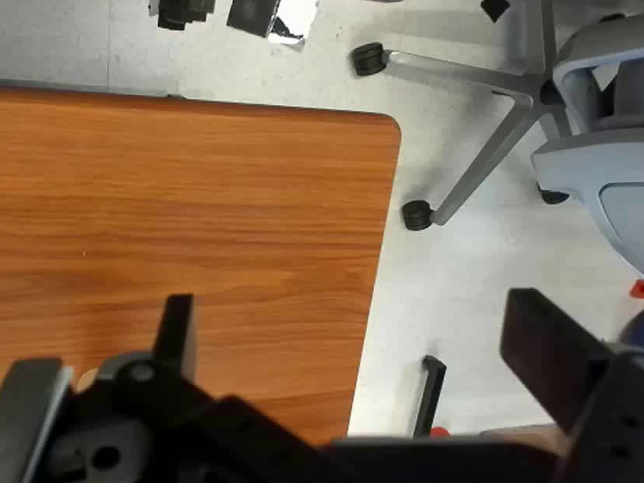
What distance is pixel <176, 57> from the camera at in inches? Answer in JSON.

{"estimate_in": 41.7}

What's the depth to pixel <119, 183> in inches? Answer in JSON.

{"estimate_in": 14.8}

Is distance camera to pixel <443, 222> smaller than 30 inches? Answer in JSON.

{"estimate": false}

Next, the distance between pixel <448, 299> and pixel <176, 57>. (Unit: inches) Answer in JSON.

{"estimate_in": 35.7}

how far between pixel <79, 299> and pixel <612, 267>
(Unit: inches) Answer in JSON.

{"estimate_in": 64.9}

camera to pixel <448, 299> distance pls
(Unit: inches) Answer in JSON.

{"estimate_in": 60.1}

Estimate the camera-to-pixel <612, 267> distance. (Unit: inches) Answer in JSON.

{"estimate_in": 67.5}

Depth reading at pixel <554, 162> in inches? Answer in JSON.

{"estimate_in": 35.5}

